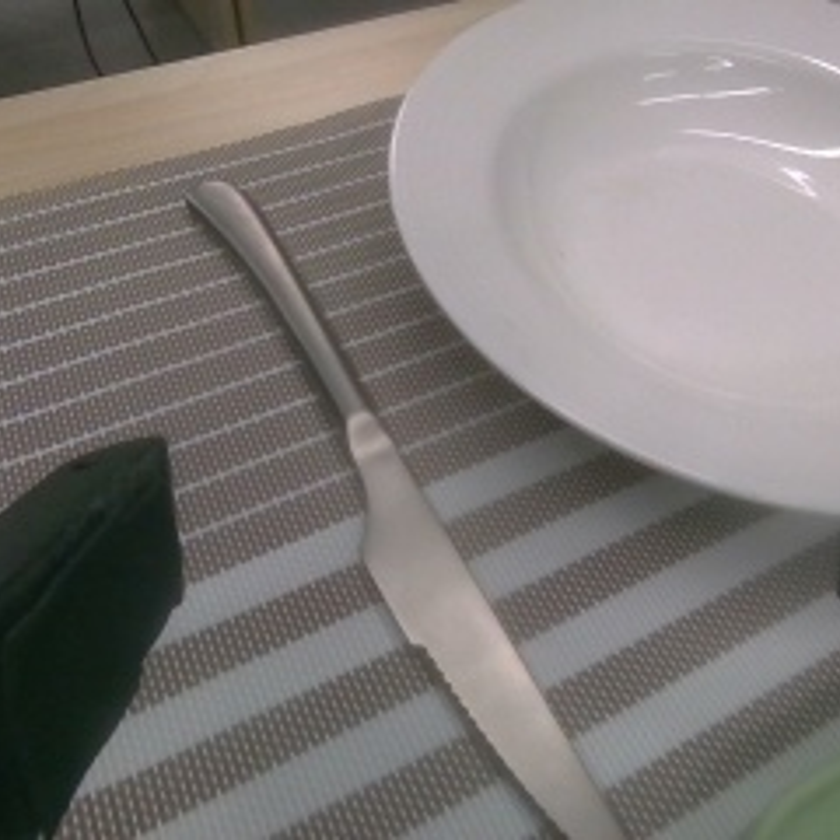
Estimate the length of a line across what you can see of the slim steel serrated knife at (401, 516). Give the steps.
True size ≈ 1.9 cm
Opposite edges: (360, 540), (427, 501)
Size in pixels = √((427 - 360)² + (540 - 501)²) = 78 px
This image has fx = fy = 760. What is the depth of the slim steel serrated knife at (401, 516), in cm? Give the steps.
Depth = focal length · true size / size in pixels = 760 · 1.9 / 78 = 18.5 cm
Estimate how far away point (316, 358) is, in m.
0.208
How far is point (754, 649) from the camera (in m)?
0.173
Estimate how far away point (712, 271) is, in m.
0.232
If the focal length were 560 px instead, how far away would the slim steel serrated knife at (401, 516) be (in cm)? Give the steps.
Depth = focal length · true size / size in pixels = 560 · 1.9 / 78 = 13.6 cm
